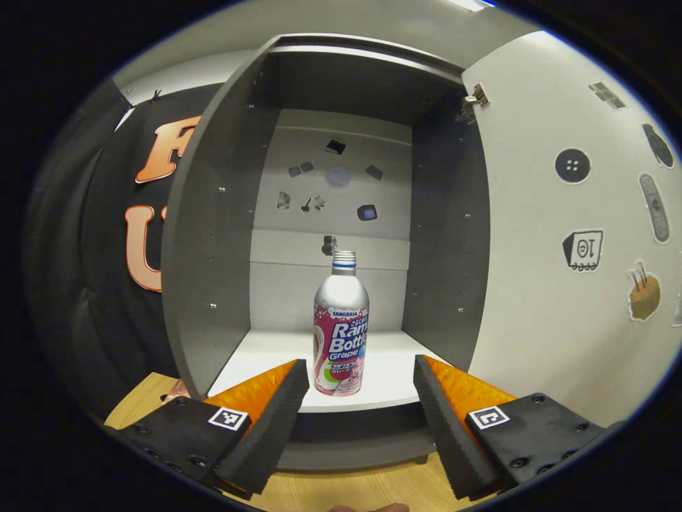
Prompt: I want to know how far the point at (187, 180) is from the camera. Answer in metres. Number only.
Response: 0.172

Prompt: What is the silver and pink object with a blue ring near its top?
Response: A metal drink bottle

Prompt: Can you tell me whether the bottle at (342, 335) or the spot at (545, 299) is closer to the camera?
Response: spot at (545, 299)

Prompt: Tell me the distance from the viewpoint to the cabinet at (212, 235). Answer in metres. Number only.
Response: 0.254

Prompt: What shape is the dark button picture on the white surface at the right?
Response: The button picture is round.

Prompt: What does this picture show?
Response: A two-fingered gripper with orange pads faces an open, dark-sided cabinet that has a drink container standing inside it.

